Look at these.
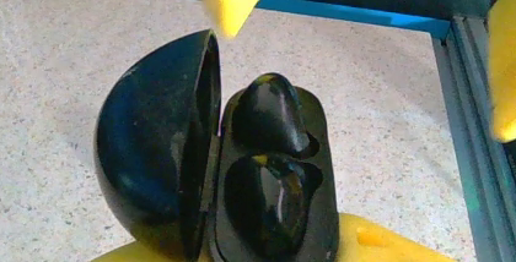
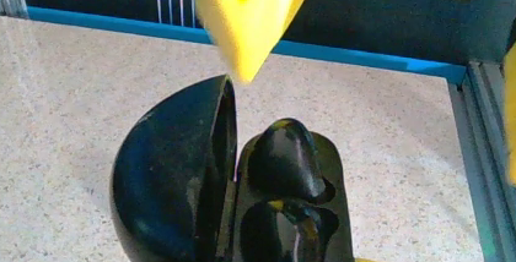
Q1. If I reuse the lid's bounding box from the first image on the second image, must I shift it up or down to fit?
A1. Down

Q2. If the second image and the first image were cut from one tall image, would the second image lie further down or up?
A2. Up

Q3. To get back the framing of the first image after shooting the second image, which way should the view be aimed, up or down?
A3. Down

